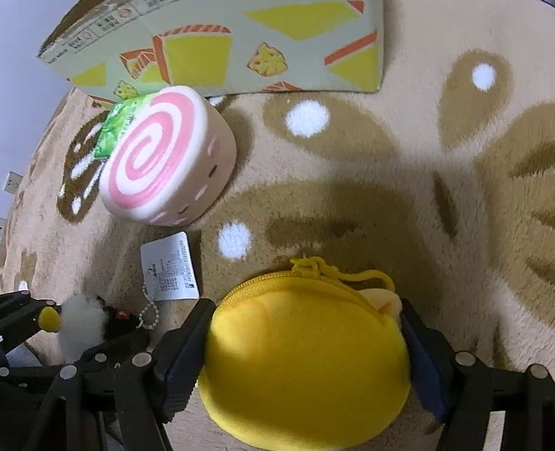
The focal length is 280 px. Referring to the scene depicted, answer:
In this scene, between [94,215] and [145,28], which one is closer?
[145,28]

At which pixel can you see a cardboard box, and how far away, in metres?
[259,20], 0.110 metres

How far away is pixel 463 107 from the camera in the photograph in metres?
0.131

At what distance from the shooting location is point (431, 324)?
11.6 cm

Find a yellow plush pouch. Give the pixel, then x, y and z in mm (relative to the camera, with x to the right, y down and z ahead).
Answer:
(304, 368), at (9, 49, 86)

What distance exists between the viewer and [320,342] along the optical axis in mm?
88

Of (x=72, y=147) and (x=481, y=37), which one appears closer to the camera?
(x=481, y=37)

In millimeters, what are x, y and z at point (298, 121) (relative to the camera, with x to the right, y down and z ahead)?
(12, -64, 165)

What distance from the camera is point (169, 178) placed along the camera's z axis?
125mm

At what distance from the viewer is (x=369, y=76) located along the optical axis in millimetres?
137

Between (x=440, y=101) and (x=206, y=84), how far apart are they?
0.507 ft

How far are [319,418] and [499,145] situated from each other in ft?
0.544

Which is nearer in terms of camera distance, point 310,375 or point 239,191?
point 310,375

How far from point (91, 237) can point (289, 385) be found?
0.217 meters

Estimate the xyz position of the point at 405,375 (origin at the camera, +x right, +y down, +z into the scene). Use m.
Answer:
(0.045, 0.055, 0.083)

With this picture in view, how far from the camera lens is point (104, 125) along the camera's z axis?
0.636 feet

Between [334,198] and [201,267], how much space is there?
88 mm

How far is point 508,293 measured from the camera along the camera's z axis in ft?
0.337

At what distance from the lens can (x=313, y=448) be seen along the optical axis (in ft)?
0.265
